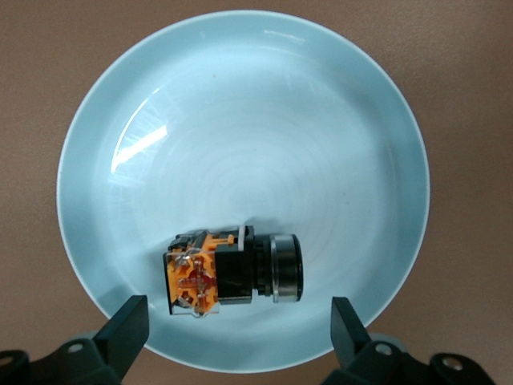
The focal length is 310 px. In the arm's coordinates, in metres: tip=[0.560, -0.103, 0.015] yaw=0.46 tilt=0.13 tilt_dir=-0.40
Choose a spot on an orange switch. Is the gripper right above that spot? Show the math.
Orange switch: pixel (232, 273)
Where the gripper would land: (238, 296)
Error right in the picture ≈ -0.003 m
Error up in the picture ≈ 0.028 m
Picture right, in the arm's axes = (cos(yaw), sin(yaw)) = (cos(0.46), sin(0.46)) = (0.896, 0.444)
Picture up, in the arm's axes = (-sin(yaw), cos(yaw)) = (-0.444, 0.896)
Move = error right * picture right + error up * picture up = -0.003 * (0.896, 0.444) + 0.028 * (-0.444, 0.896) = (-0.015, 0.024) m
Goal = tip + move = (0.560, -0.103) + (-0.015, 0.024) = (0.545, -0.079) m
Distance to move = sqrt((-0.015)^2 + 0.024^2) = 0.028 m
Lined up (within 0.02 m)? 0.028 >= 0.02, so no
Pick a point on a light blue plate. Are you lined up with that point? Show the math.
Light blue plate: pixel (240, 120)
Where the gripper would land: (238, 296)
Error right in the picture ≈ 0.004 m
Error up in the picture ≈ 0.100 m
Picture right, in the arm's axes = (cos(yaw), sin(yaw)) = (cos(0.46), sin(0.46)) = (0.896, 0.444)
Picture up, in the arm's axes = (-sin(yaw), cos(yaw)) = (-0.444, 0.896)
Move = error right * picture right + error up * picture up = 0.004 * (0.896, 0.444) + 0.100 * (-0.444, 0.896) = (-0.041, 0.091) m
Goal = tip + move = (0.560, -0.103) + (-0.041, 0.091) = (0.519, -0.012) m
Distance to move = sqrt((-0.041)^2 + 0.091^2) = 0.100 m
Lined up (within 0.02 m)? 0.100 >= 0.02, so no
